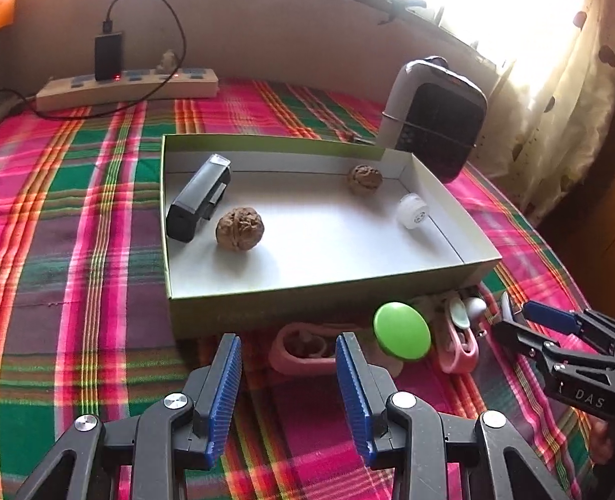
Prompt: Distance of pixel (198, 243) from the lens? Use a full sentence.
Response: From the lens, pixel (198, 243) is about 7.1 inches away.

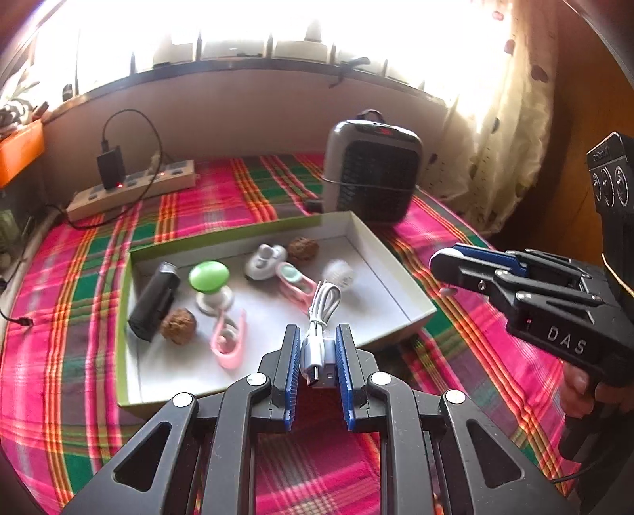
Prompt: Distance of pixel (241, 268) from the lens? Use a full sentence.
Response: From the lens, pixel (241, 268) is about 9.1 inches away.

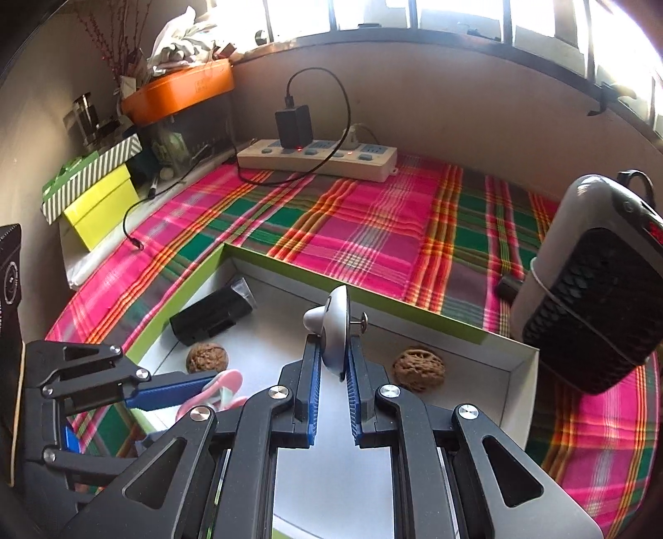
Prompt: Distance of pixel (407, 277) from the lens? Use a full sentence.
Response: From the lens, pixel (407, 277) is about 8.0 inches away.

